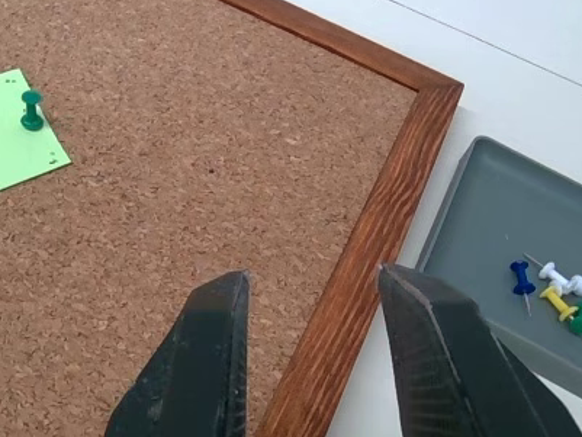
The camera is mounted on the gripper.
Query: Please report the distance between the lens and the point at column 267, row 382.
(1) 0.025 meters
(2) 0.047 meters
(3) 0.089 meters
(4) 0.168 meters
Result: (4)
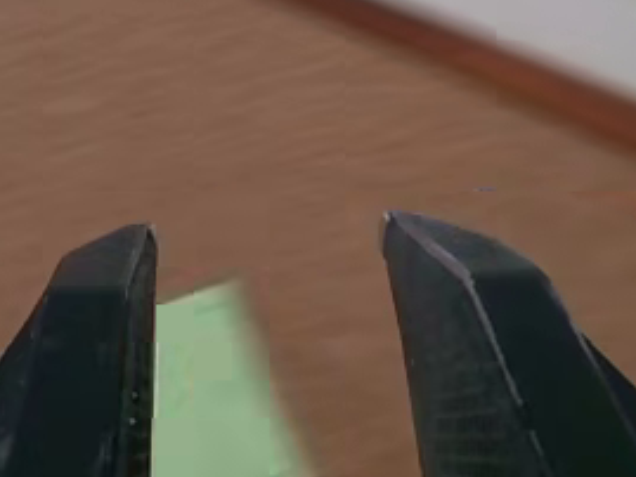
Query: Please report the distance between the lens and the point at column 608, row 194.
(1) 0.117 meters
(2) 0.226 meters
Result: (2)
